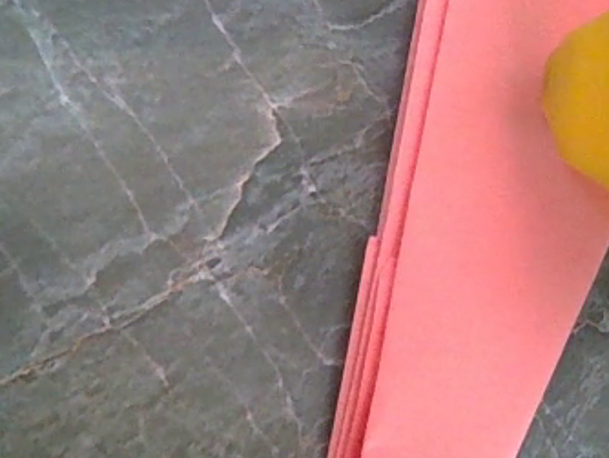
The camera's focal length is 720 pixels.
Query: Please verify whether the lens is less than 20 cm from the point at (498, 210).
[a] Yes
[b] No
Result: a
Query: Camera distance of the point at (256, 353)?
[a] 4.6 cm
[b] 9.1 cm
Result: b
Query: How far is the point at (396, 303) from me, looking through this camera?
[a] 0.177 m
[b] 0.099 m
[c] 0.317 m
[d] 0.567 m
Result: b
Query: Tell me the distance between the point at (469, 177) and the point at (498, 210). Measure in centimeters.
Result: 0.7 cm
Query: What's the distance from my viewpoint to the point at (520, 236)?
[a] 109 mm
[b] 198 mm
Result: a
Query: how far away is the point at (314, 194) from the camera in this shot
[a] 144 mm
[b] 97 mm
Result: b
